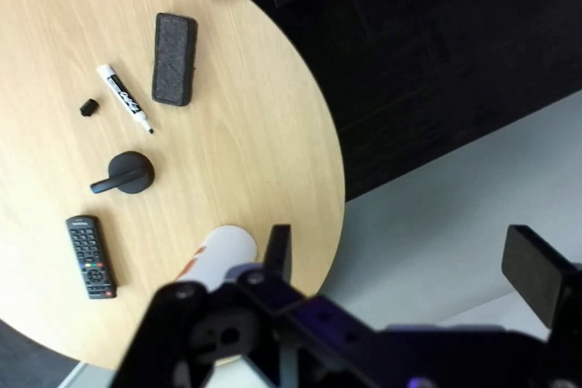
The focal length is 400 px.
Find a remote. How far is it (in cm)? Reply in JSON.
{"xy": [83, 224], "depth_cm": 65.9}
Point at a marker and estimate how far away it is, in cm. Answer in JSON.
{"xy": [104, 69], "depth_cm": 58.6}
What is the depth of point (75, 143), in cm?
64.2
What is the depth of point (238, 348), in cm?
11.6
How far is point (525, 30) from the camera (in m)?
1.233
